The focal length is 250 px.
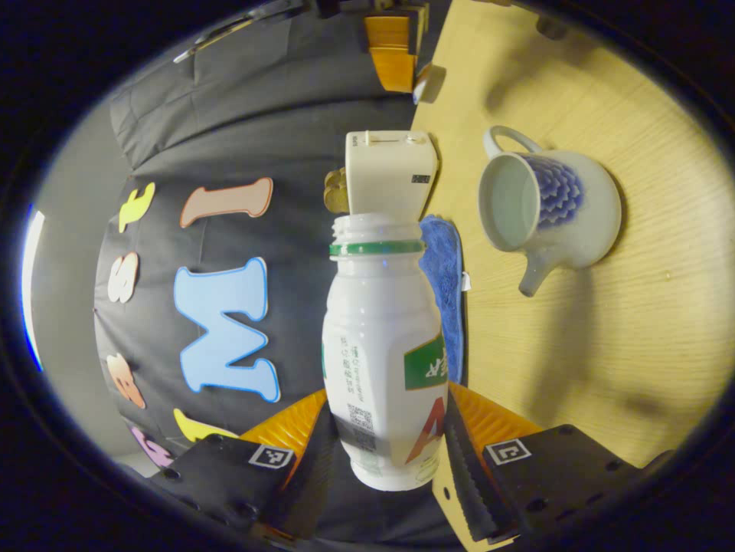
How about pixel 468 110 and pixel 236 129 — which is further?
pixel 236 129

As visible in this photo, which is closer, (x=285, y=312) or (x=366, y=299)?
(x=366, y=299)

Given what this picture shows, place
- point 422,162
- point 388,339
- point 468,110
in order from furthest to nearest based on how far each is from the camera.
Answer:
point 422,162
point 468,110
point 388,339

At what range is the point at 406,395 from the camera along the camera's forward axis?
83 millimetres

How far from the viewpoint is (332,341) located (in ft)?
0.296

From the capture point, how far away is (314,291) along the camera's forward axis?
0.542 m

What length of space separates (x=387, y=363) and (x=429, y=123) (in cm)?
58.3

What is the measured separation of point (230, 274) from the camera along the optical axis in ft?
1.789

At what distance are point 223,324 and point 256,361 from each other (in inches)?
5.04

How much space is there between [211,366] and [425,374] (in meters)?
0.616

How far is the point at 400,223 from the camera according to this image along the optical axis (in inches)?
3.51

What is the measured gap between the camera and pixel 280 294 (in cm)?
53.9

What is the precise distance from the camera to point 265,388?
47.8cm

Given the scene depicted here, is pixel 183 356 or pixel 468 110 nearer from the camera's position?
pixel 468 110

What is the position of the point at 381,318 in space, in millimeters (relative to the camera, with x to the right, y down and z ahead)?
(5, 17, 83)

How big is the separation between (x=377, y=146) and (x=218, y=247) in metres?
0.499

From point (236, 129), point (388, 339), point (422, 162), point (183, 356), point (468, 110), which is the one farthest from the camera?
point (236, 129)

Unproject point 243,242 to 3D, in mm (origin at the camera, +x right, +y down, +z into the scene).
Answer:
(-329, -100, 584)

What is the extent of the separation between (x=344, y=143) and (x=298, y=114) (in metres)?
0.252

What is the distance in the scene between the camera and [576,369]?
0.128 m

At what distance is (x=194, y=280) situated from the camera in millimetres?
542

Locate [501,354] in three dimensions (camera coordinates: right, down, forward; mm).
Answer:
(161, 108, 251)

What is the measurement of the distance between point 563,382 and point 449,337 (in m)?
0.218
